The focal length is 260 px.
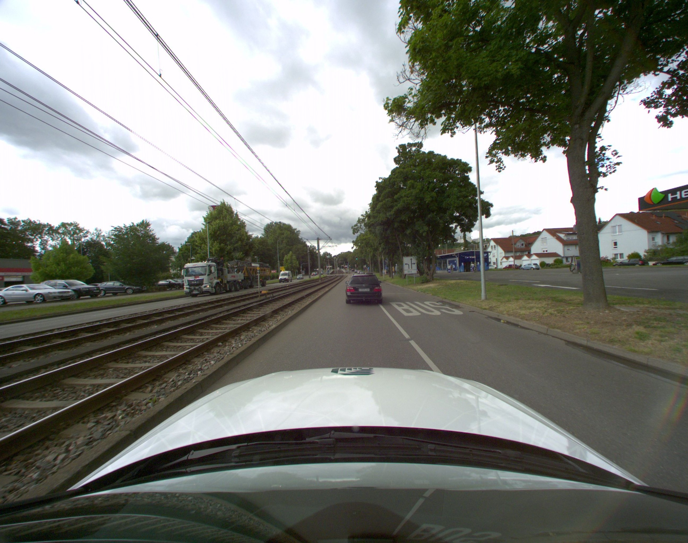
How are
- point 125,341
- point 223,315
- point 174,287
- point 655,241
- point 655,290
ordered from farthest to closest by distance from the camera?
point 655,241 → point 174,287 → point 655,290 → point 223,315 → point 125,341

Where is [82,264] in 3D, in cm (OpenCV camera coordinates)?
(-3587, -75, 3472)

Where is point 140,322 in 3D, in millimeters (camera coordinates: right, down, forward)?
(-7552, 1885, 9314)

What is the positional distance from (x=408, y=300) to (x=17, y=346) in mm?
13467

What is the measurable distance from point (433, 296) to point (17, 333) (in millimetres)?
16743

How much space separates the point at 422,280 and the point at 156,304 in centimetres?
2044

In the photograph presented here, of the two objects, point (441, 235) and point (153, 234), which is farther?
point (153, 234)

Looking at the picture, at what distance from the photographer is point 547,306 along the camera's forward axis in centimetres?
814

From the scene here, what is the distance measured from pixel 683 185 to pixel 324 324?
24918 mm

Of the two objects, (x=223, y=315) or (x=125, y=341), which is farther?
(x=223, y=315)

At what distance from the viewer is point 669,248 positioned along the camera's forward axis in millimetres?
40058

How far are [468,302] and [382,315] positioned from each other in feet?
13.0

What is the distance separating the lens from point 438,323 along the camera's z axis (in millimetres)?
7488

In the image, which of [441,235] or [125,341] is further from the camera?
[441,235]

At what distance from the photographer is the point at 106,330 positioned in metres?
8.00

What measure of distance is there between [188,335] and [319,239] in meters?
37.7

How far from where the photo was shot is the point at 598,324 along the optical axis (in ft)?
18.1

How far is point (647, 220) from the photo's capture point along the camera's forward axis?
4751 cm

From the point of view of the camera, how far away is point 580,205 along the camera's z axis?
258 inches

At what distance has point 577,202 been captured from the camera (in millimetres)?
6588

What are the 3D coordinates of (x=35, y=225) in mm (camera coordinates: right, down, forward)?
(-78986, -11087, 64909)

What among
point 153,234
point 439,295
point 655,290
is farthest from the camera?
point 153,234

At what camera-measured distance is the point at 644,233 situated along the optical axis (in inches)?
1810
